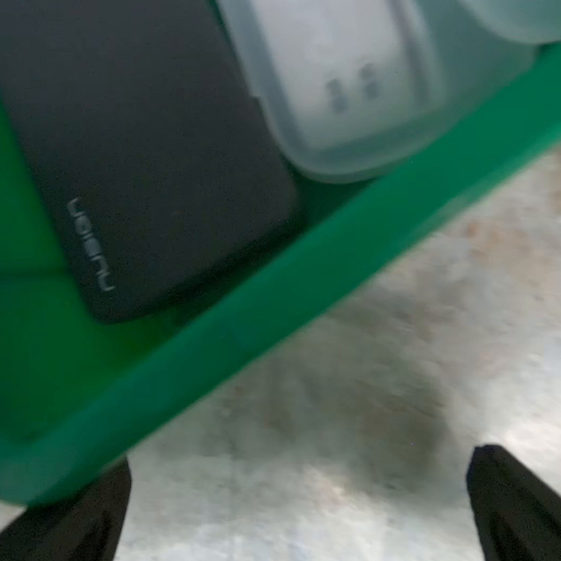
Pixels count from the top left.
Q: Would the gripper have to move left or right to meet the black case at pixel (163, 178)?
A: left
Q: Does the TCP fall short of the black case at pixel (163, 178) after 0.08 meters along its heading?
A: no
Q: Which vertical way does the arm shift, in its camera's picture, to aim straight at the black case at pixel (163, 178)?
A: up
